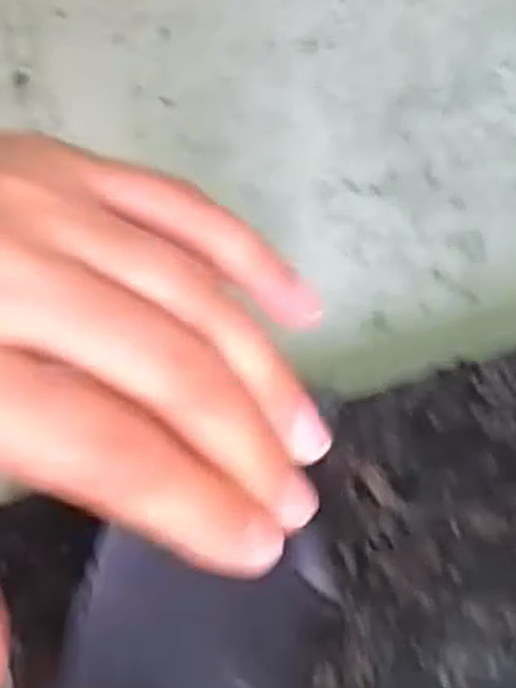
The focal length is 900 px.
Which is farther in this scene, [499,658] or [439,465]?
[439,465]

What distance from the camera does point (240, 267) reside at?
0.205 m

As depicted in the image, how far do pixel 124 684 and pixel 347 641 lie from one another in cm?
7.3

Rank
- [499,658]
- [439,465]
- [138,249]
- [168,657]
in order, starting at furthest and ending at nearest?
[439,465]
[499,658]
[168,657]
[138,249]

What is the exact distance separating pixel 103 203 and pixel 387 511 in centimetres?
15.2

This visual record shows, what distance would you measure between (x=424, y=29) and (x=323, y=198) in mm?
135

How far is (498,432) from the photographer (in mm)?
310

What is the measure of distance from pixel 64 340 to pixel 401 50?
0.333m

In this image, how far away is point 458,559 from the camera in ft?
0.942

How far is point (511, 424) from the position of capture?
12.28 inches

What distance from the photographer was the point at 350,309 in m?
0.363

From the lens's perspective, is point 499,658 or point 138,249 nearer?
point 138,249

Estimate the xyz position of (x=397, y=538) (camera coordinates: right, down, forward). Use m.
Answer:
(0.043, 0.059, 0.292)

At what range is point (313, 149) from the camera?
417 mm

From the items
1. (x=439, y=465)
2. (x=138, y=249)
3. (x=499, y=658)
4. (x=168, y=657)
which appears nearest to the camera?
(x=138, y=249)

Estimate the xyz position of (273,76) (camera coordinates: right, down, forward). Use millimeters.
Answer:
(8, -139, 451)

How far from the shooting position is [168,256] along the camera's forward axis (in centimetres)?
19.5

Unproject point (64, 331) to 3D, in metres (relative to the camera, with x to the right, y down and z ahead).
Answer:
(-0.038, -0.003, 0.179)

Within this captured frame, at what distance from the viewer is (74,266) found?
0.601ft

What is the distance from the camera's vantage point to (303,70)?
17.74 inches

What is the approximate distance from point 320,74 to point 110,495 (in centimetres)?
32.3

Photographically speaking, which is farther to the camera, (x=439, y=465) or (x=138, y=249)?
(x=439, y=465)
